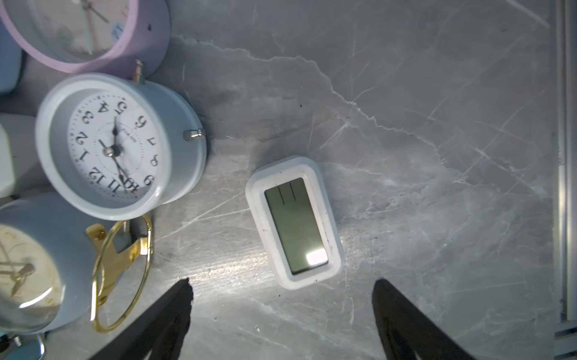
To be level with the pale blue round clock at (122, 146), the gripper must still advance two inches.
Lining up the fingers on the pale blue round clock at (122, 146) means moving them four inches to the left and two inches up.
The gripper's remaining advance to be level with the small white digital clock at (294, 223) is two inches.
